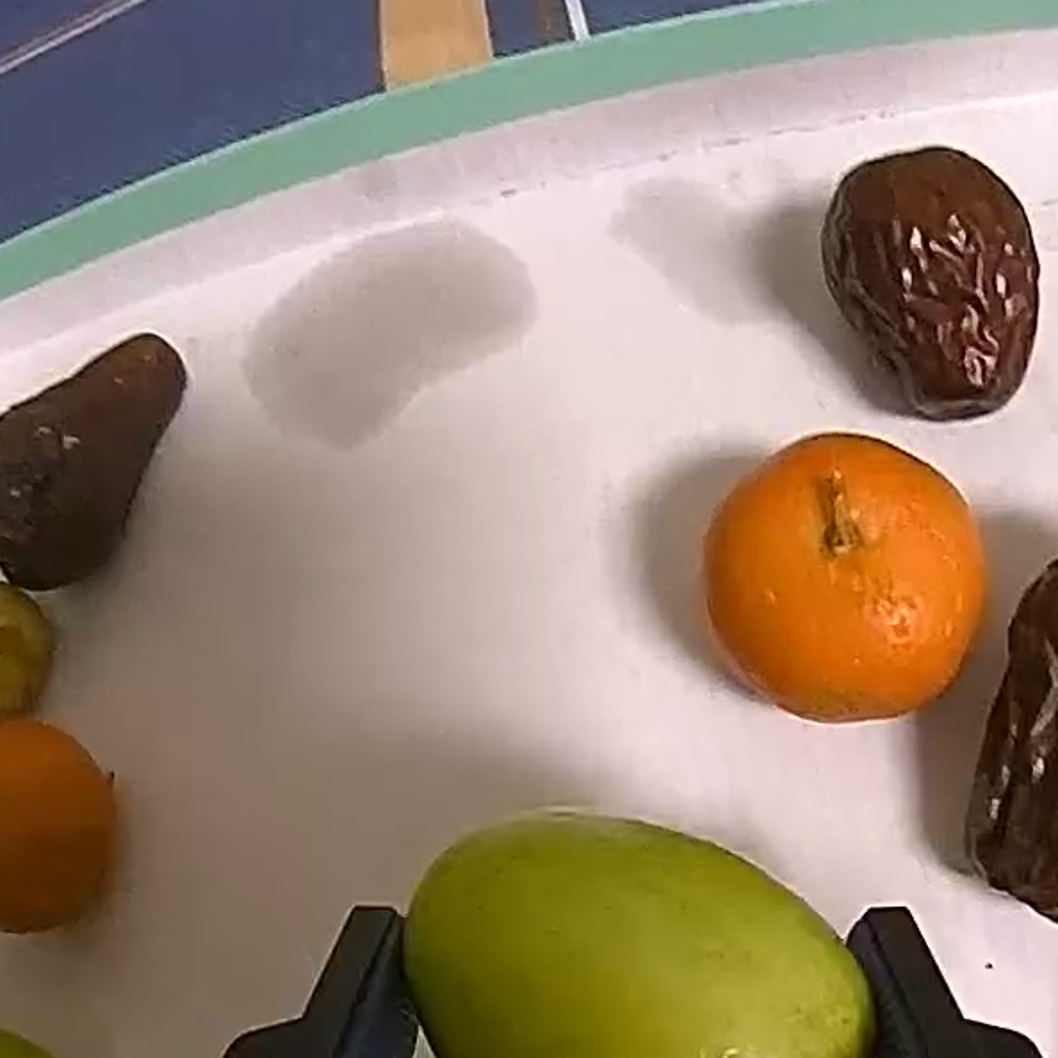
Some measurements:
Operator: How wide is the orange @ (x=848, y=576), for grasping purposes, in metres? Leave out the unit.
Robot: 0.037
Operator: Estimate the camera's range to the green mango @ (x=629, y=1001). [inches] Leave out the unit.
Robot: 3.7
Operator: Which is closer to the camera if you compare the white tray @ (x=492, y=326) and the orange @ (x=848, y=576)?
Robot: orange
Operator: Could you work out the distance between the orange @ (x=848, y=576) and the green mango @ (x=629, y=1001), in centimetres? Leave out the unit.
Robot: 6.2
